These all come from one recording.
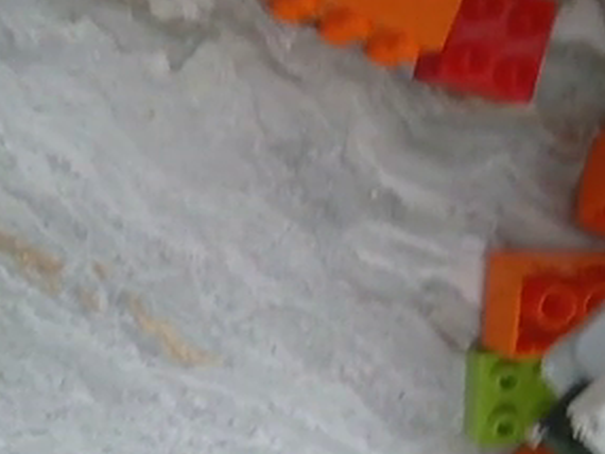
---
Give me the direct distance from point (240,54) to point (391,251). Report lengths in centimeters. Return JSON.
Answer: {"result_cm": 7.8}
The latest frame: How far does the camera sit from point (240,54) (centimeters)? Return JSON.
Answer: {"result_cm": 24.9}
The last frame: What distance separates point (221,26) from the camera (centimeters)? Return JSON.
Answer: {"result_cm": 24.7}
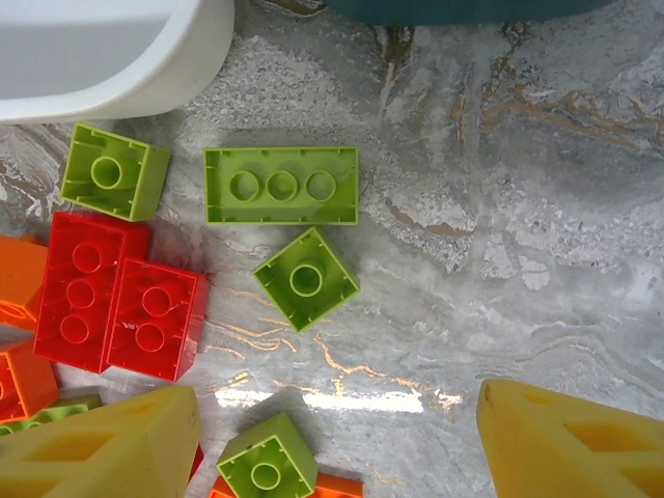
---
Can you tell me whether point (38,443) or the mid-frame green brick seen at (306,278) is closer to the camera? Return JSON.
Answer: {"result": "point (38,443)"}
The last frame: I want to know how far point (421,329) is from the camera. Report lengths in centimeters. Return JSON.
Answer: {"result_cm": 18.3}
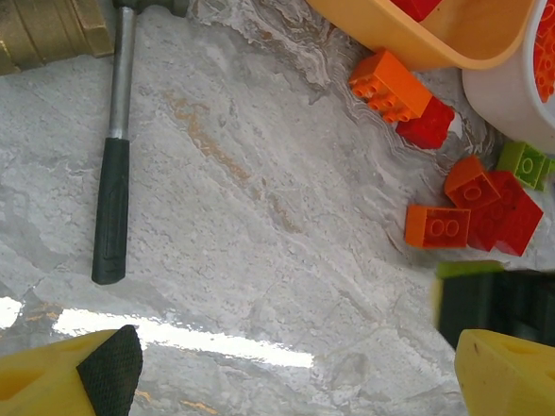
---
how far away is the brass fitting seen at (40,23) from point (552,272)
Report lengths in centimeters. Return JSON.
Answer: {"result_cm": 29.0}
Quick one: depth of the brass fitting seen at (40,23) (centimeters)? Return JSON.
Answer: {"result_cm": 16.7}
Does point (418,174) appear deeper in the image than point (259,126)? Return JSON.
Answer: {"result": true}
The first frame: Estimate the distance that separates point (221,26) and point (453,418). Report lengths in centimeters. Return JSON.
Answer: {"result_cm": 14.9}
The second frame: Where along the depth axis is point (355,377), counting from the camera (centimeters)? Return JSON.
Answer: {"result_cm": 18.8}
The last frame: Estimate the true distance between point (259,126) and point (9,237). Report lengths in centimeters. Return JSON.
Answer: {"result_cm": 15.3}
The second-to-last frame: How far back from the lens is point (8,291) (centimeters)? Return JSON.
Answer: {"result_cm": 16.3}
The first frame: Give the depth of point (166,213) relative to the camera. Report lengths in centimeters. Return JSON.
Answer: {"result_cm": 24.7}
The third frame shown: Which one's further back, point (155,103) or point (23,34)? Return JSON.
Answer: {"result": "point (155,103)"}
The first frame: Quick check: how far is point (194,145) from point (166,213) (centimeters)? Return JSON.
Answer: {"result_cm": 2.2}
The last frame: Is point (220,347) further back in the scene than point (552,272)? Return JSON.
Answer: {"result": true}
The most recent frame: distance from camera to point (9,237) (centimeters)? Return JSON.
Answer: {"result_cm": 19.9}
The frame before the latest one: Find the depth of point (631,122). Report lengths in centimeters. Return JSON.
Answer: {"result_cm": 16.6}
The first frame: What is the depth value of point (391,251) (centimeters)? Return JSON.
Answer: {"result_cm": 27.0}
